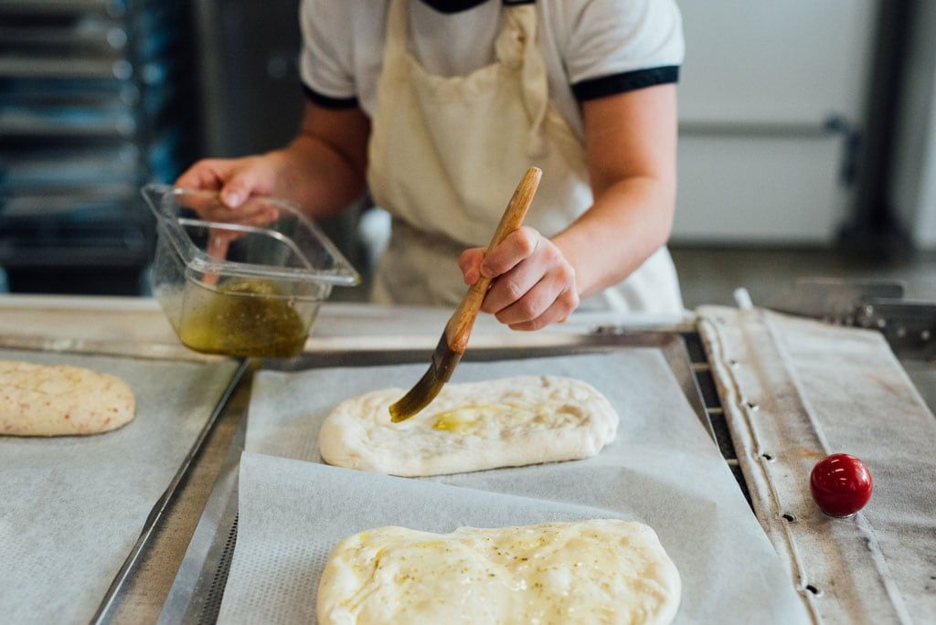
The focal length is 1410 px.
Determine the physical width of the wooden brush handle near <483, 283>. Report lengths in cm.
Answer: 2.1 cm
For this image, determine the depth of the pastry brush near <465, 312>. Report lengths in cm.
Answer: 111.5 cm
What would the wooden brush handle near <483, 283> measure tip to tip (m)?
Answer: 0.157 m
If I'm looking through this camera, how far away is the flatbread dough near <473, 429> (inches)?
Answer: 48.2 in
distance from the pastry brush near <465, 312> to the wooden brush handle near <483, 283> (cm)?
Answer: 2.7 cm
